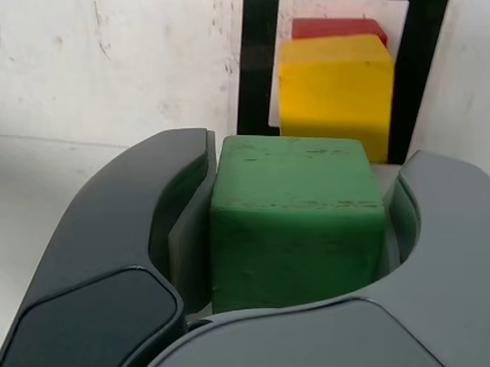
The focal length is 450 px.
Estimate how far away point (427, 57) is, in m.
0.226
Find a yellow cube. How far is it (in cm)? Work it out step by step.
Position in the image: (335, 91)
Endpoints: (279, 98), (391, 98)
Apparent size = 391 - 279 = 112 px
Real size ≈ 3.9 cm
Depth = focal length * real size / apparent size = 450 * 3.9 / 112 = 15.7 cm
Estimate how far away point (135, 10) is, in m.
0.238
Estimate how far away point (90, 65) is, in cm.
25.8
